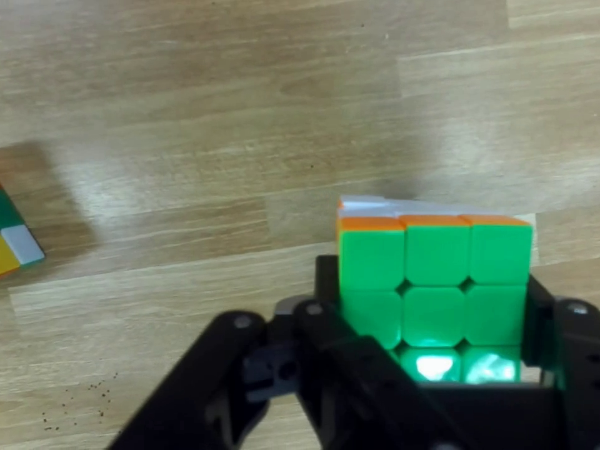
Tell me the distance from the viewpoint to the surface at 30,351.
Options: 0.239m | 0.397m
0.239m

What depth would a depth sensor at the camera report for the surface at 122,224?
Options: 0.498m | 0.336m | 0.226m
0.226m

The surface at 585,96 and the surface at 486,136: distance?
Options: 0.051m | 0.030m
0.051m

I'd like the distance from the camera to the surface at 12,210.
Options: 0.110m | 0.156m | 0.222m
0.222m

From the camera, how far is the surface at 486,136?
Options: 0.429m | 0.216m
0.216m

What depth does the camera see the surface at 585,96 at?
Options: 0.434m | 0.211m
0.211m

